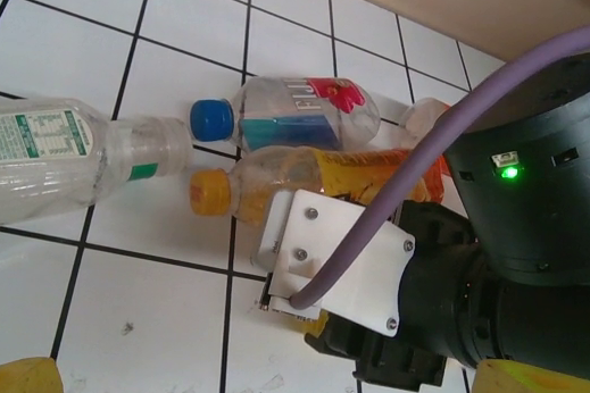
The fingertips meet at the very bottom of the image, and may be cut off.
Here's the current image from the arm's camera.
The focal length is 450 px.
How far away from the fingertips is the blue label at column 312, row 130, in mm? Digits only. 279
